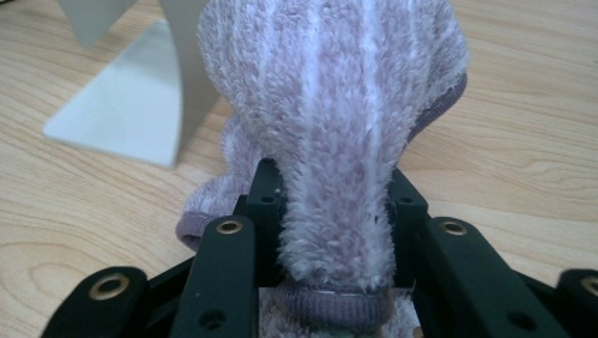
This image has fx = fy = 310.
Checking: how far is the fluffy lilac striped towel near (339, 106) from my camera right now? No need to be exact.

79 mm

ok so the spot at (525, 237) and the spot at (509, 111), which one is further away from the camera in this shot

the spot at (509, 111)

For this image, determine the depth of the spot at (161, 290). No need to be exact.

63 mm

What's the distance to the spot at (543, 149) from the camera position? No need to be exact.

180 mm

Find the distance between the spot at (518, 210) and the camera. No need to be exact.

154 mm

Report the point-to-point distance between the fluffy lilac striped towel near (339, 106) and the spot at (509, 111). No need to be exact.

178 mm

Compute the depth of the spot at (124, 158) in camera coordinates. No need to be exact.

166 mm

Between the spot at (124, 158) and the spot at (525, 237), what's the distance? No need to be exact.

207 mm

